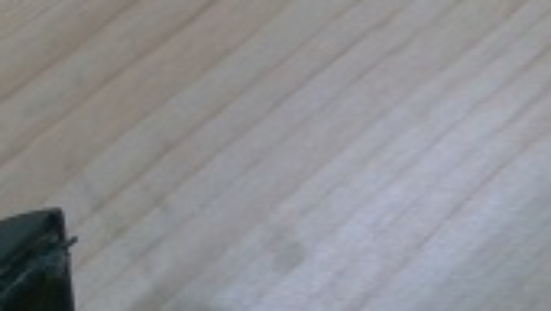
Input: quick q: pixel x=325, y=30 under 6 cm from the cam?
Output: no
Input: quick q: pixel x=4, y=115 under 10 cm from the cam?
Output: no
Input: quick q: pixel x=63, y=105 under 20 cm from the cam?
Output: yes
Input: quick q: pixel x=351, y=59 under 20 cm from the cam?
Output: yes
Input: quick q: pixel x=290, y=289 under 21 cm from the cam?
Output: yes
